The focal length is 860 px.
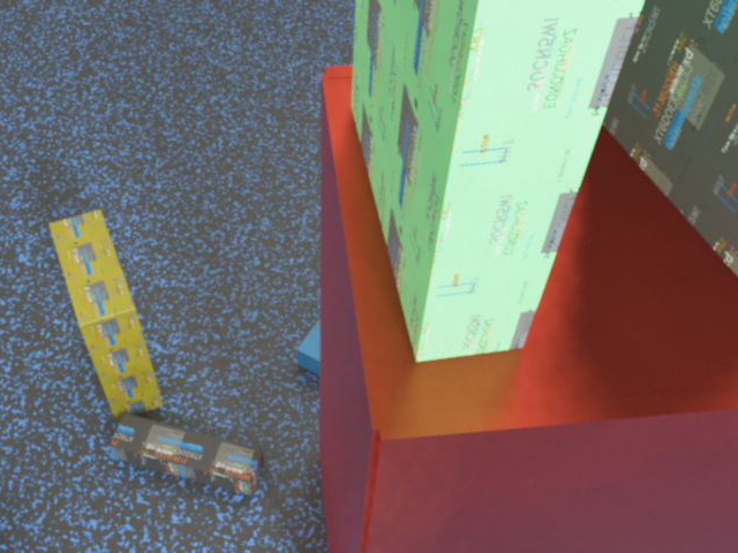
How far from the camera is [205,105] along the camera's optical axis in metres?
1.42

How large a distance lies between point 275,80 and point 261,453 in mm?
717

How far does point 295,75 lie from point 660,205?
3.434 ft

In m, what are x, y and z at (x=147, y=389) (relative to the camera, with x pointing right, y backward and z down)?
(-0.269, -1.033, 0.138)

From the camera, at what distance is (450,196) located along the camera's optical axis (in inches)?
13.64

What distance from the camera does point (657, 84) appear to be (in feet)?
1.65

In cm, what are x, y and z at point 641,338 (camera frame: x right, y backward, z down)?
(14.6, -46.2, 3.3)

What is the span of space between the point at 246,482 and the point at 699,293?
63.6 centimetres

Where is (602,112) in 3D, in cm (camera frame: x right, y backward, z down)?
(8.8, -32.4, -6.2)

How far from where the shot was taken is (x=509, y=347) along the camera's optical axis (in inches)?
17.74

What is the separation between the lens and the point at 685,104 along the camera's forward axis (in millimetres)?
486

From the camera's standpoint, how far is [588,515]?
0.53 metres

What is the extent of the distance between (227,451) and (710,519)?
0.59 meters

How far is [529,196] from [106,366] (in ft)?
2.37

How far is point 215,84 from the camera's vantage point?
1.45m

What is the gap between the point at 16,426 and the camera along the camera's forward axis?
41.20 inches

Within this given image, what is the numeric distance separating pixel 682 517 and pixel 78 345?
2.677 ft

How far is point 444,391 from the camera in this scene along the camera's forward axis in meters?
0.44
